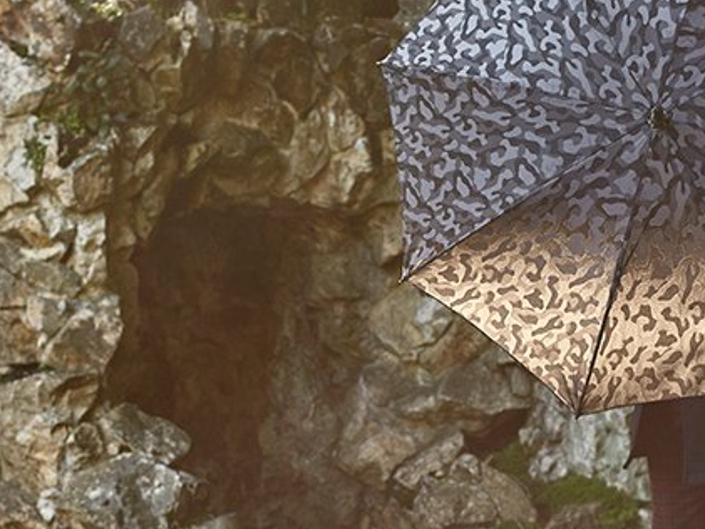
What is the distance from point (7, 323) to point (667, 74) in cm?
518

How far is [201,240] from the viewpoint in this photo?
357 inches

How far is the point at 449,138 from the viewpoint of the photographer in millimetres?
3971

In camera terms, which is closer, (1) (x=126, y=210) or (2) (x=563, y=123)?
(2) (x=563, y=123)

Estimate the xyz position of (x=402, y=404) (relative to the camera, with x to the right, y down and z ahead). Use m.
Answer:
(0.30, 0.84, 8.50)

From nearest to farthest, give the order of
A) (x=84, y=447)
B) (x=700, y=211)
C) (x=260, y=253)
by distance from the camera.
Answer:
1. (x=700, y=211)
2. (x=84, y=447)
3. (x=260, y=253)

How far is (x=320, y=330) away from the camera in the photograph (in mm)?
9062

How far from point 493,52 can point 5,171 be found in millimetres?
4537

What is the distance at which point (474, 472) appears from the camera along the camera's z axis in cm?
814

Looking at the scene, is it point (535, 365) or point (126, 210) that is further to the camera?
point (126, 210)

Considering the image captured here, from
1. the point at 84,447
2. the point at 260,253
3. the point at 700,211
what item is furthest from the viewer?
the point at 260,253

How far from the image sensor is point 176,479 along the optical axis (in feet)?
24.8

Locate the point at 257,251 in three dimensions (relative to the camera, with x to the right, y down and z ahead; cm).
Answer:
(-63, -8, 940)

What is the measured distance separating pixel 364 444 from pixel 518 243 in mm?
4997

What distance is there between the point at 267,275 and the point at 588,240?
5845 mm

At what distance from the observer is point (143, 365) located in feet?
27.1

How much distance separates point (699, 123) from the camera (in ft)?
11.6

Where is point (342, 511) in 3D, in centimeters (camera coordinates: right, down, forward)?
(-6, 155, 888)

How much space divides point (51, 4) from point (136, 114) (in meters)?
0.75

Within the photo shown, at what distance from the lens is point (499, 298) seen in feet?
12.8

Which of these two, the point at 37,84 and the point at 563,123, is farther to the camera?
the point at 37,84

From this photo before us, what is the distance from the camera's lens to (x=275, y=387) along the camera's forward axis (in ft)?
30.8

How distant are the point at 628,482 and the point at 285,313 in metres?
2.66
